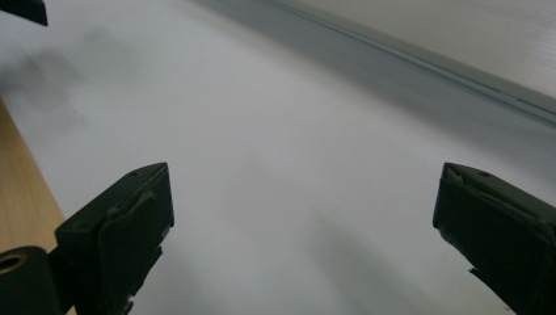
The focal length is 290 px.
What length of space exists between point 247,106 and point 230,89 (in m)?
0.025

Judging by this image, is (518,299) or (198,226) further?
(198,226)

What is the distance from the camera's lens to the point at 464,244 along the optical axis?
0.078 metres

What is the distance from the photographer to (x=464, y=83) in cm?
19.1

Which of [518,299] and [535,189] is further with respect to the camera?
[535,189]

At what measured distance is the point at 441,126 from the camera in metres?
0.180

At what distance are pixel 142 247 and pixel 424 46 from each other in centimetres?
21.0

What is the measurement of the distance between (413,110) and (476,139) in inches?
1.59

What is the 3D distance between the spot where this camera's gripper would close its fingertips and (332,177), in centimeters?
6.6

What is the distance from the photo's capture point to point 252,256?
0.512 ft

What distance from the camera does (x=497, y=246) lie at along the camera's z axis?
68 mm

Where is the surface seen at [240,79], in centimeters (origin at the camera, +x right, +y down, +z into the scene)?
(-3.0, -6.3, 23.2)

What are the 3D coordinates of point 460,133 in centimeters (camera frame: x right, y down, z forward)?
(11.4, -1.5, 17.6)

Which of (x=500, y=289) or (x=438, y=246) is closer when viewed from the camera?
(x=500, y=289)

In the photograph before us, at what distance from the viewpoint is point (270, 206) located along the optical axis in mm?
170

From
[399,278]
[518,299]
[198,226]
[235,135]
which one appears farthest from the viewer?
[235,135]

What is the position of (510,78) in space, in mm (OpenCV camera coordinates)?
(142, -48, 172)

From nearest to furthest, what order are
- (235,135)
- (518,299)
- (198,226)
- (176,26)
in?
(518,299)
(198,226)
(235,135)
(176,26)

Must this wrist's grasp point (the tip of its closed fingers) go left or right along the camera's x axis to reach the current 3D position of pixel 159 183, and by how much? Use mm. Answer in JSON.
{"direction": "left", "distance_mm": 43}

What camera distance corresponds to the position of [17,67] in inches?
11.39

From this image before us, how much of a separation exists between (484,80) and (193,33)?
0.246 metres

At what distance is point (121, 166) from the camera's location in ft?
0.670

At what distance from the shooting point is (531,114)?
174mm

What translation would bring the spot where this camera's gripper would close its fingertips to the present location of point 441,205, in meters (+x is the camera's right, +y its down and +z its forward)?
(0.041, 0.008, -0.027)

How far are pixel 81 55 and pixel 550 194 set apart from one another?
38.6cm

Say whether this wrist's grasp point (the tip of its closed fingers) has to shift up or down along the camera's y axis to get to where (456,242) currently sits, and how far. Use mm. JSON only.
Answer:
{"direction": "down", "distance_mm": 18}

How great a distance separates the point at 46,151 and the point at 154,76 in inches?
4.04
